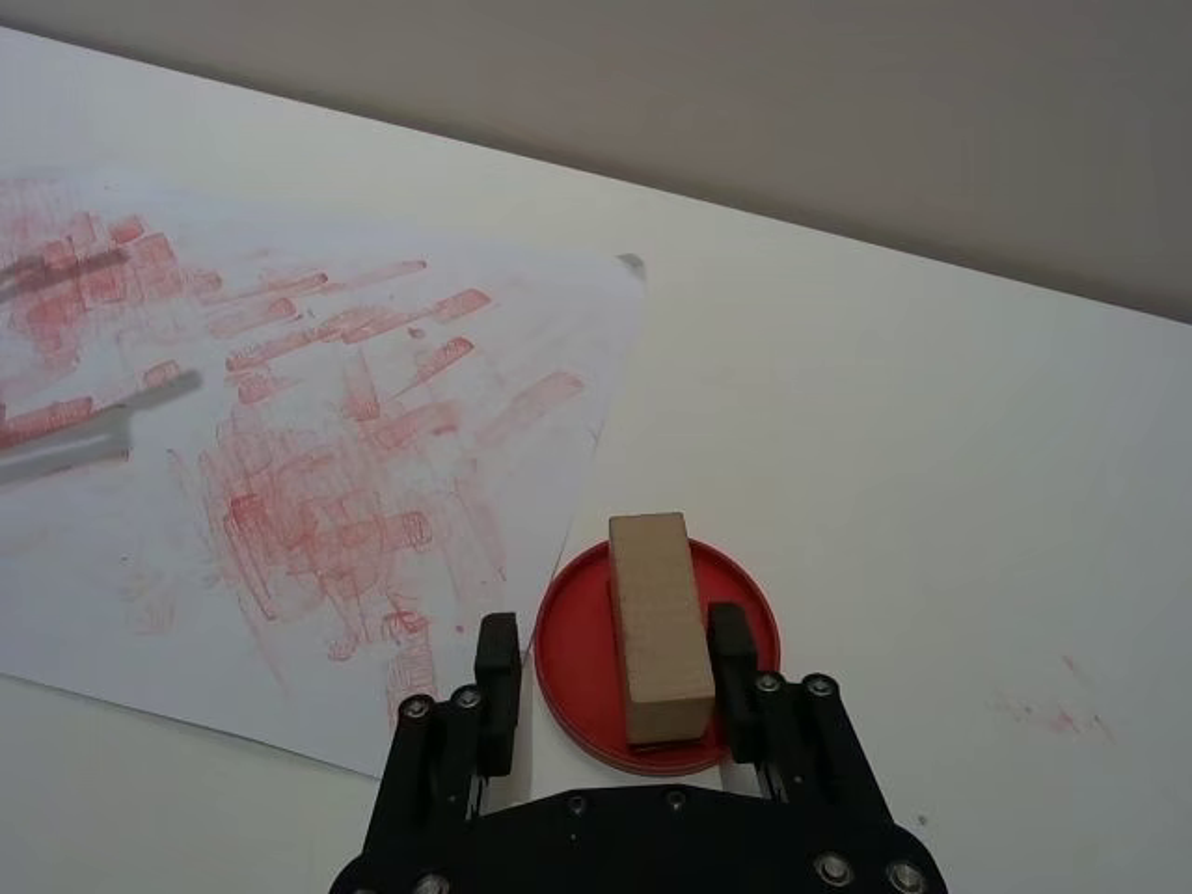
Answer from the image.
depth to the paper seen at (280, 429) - 24.6 cm
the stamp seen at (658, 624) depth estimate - 16.5 cm
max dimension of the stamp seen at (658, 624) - 5.2 cm
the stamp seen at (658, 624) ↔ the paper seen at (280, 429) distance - 15.2 cm
